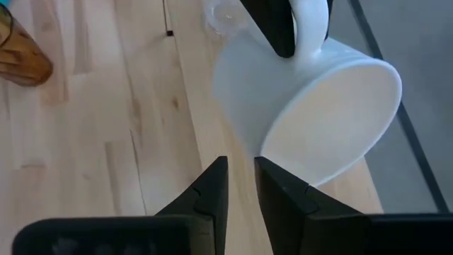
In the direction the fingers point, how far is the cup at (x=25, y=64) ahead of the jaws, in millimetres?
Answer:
About 245 millimetres.
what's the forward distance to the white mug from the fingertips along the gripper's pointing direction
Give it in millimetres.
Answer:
About 16 millimetres.
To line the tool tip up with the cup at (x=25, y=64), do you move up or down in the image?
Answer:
Up.
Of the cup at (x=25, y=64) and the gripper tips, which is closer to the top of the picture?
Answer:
The cup at (x=25, y=64).
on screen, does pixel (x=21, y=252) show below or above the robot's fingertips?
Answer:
Below.
